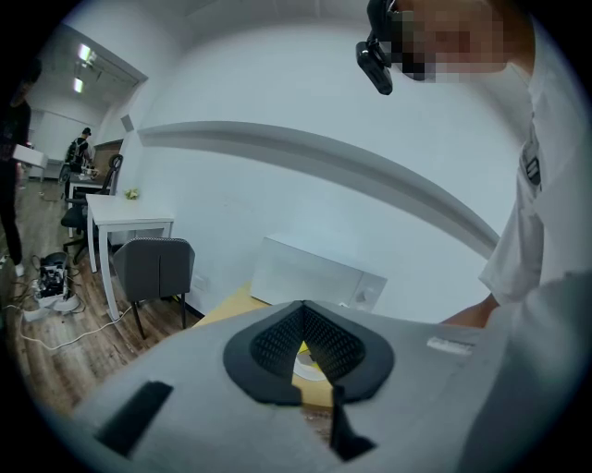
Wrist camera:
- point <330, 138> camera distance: 0.561m
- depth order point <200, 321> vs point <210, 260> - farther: point <210, 260>
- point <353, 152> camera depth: 0.613m
